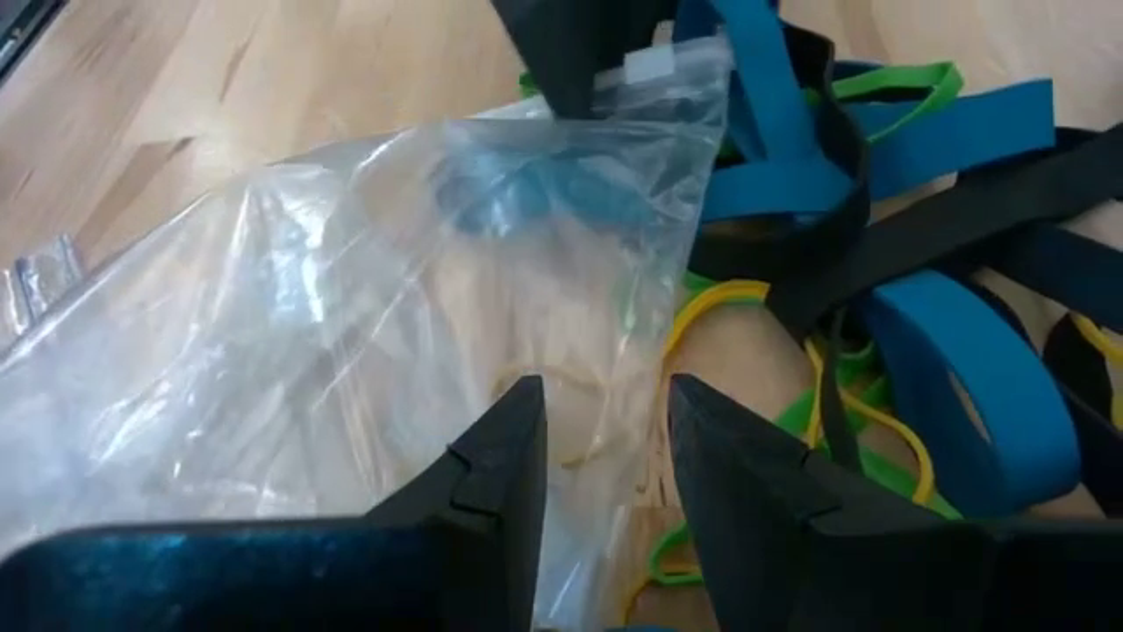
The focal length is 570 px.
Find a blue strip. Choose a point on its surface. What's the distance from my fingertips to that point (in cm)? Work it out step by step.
Where the fingertips would meet: at (616, 413), depth ≈ 10.9 cm
Blue strip: at (937, 330), depth ≈ 11.7 cm
Forward = object depth − fingertip depth = 11.7 − 10.9 = 0.8 cm
Right of the fingertips ≈ 6.8 cm
Down from the fingertips ≈ -1.5 cm
Distance = √(forward² + right² + down²) = √(0.8² + 6.8² + (-1.5)²) = 7.0 cm
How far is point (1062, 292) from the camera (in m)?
0.13
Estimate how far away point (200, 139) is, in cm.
24.5
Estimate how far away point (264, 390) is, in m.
0.17
